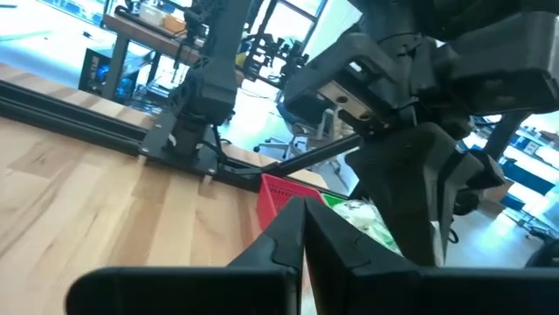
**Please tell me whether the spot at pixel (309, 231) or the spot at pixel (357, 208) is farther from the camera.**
the spot at pixel (357, 208)

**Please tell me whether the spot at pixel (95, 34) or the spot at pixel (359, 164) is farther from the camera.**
the spot at pixel (95, 34)

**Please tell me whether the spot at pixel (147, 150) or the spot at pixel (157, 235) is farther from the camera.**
the spot at pixel (147, 150)

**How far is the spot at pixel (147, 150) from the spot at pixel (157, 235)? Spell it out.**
sixteen centimetres

